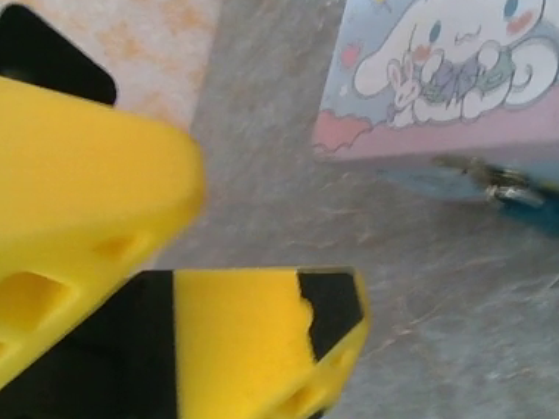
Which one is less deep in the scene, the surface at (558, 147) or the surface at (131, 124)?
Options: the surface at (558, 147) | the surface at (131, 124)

the surface at (131, 124)

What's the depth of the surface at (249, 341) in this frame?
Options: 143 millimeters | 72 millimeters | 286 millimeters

143 millimeters

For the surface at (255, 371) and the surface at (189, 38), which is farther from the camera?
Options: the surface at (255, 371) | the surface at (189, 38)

the surface at (189, 38)

